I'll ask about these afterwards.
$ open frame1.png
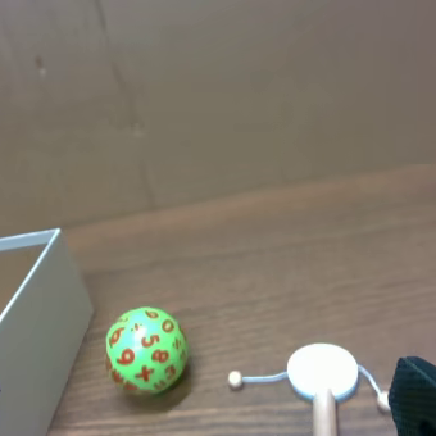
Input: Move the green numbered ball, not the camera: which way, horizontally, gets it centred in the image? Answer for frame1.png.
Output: right
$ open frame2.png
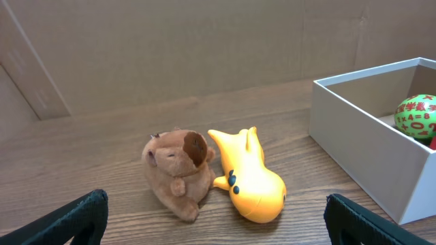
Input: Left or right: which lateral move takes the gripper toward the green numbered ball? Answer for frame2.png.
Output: right
